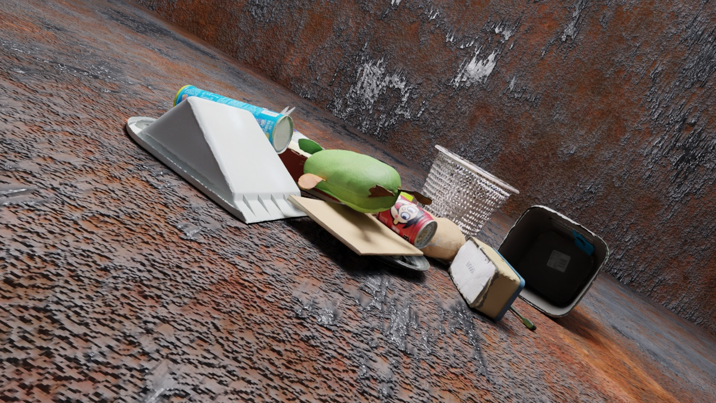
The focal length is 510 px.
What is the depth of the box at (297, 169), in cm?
99.1
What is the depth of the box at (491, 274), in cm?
88.8
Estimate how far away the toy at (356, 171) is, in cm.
86.3
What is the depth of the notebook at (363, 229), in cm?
80.2
